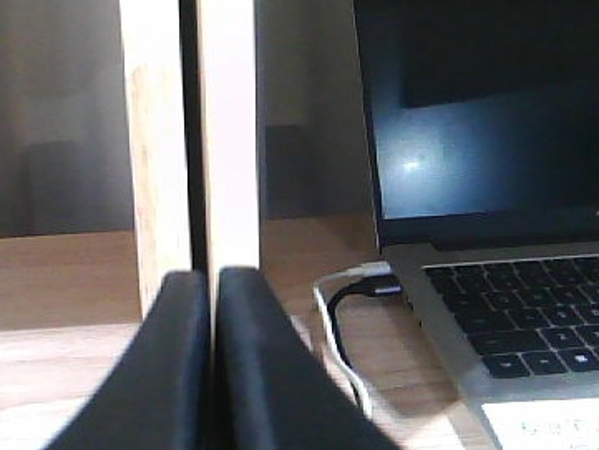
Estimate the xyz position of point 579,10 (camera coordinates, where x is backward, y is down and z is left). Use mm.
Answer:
(-560, -144, -187)

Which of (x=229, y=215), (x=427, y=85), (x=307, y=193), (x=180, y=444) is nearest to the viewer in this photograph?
(x=180, y=444)

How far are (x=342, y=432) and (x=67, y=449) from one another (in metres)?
0.025

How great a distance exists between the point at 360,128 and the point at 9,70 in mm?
291

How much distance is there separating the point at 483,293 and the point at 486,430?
116 millimetres

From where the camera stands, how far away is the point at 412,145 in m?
0.541

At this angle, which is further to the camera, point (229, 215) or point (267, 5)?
point (267, 5)

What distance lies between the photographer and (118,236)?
58.0 centimetres

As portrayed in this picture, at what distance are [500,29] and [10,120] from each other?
38.4 cm

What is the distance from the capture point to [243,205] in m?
0.268

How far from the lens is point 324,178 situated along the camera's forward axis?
2.286ft

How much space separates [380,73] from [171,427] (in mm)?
478

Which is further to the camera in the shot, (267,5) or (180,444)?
(267,5)

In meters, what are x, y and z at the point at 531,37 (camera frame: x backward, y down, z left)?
(-0.554, -0.125, -0.154)

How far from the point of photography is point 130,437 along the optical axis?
7.7 cm

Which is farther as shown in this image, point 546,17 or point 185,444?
point 546,17

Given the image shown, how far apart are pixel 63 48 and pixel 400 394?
392mm

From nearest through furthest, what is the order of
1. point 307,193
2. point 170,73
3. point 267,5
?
1. point 170,73
2. point 267,5
3. point 307,193

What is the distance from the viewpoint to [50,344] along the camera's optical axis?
0.461m

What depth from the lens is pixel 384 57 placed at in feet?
1.767

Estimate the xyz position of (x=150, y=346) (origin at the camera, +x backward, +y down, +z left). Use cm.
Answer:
(-9.4, 1.4, 1.7)

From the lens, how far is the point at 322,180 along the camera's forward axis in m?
0.697

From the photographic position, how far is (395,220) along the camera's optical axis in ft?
1.781
